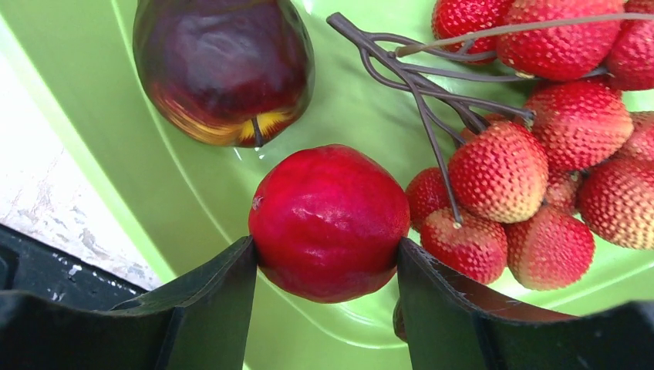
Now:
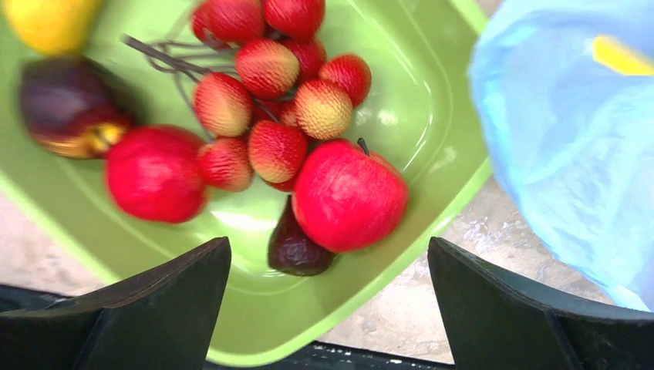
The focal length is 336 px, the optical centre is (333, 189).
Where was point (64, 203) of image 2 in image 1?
[163, 199]
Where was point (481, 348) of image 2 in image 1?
on the gripper
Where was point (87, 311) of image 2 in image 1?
on the gripper
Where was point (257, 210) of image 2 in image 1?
hidden
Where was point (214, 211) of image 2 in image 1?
hidden
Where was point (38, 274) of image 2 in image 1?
[54, 227]
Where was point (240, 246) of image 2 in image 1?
hidden
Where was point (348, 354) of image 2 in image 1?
out of view
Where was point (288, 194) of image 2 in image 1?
hidden
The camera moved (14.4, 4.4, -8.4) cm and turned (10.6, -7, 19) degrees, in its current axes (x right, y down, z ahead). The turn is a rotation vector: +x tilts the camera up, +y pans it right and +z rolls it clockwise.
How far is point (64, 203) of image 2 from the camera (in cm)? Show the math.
In image 1: (163, 199)
Lens distortion: small
Corrected for the turn = (163, 199) rotated by (-10.6, 7, -19) degrees = (228, 307)
Disparity in x = 228 − 64 = 164 px
Pixels from centre = 228 − 333 = -105 px
Depth = (focal length × move right − pixels from centre × move ahead) / disparity = (336 × 14.4 − (-105) × (-8.4)) / 164 = (4838.4 − 882) / 164 = 3956.4 / 164 = 24.1 cm
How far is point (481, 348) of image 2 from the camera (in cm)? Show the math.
In image 1: it moves with the camera, so can't triangulate
Estimated depth ≈ 9.7 cm
